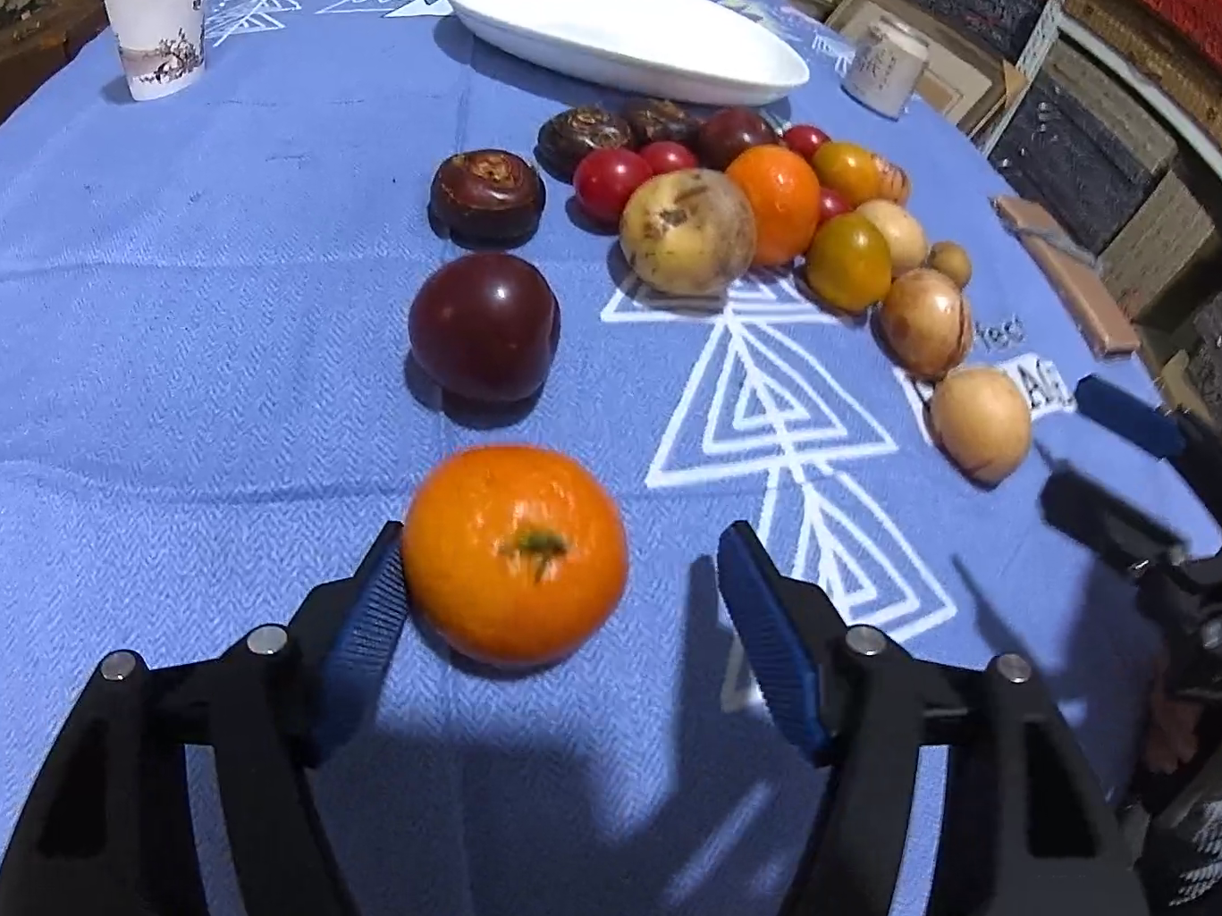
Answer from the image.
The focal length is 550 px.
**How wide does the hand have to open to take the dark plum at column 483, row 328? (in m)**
0.037 m or so.

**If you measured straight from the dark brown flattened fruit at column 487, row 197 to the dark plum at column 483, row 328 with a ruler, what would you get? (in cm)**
About 7.3 cm apart.

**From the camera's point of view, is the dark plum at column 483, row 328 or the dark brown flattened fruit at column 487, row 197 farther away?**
The dark brown flattened fruit is the farther one.

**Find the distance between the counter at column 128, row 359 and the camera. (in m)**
About 0.131 m from the camera.

